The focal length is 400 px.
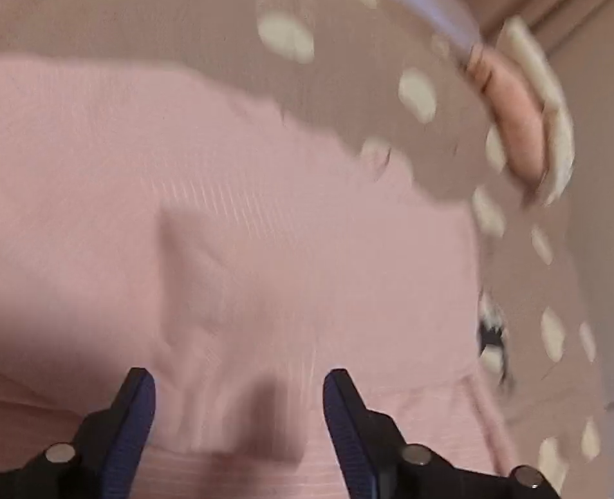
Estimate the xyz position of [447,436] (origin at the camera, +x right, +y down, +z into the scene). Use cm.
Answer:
(10.2, 12.6, 24.1)

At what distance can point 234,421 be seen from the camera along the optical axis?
16.2 centimetres

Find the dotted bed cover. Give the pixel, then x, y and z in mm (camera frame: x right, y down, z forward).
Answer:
(89, 26), at (-158, -178, 235)

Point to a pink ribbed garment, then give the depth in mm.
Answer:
[127,193], 184 mm

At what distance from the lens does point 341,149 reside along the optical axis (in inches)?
12.66

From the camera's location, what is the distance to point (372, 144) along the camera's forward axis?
1.218ft

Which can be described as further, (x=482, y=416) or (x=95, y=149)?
(x=482, y=416)

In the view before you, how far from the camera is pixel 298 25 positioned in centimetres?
39.8

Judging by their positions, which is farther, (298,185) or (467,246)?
(467,246)

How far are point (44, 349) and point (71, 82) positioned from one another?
171 mm

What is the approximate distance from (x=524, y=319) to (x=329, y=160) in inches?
11.74

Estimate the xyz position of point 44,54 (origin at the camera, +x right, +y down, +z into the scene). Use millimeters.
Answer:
(-169, -138, 199)

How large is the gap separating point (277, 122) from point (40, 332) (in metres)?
0.224

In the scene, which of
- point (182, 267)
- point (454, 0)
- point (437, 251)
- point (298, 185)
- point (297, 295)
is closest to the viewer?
point (182, 267)

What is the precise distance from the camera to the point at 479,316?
33.8cm

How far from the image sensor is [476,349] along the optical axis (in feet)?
1.000

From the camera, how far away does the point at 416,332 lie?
0.268 meters

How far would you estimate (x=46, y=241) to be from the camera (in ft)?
0.480

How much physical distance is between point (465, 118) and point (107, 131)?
0.506 meters
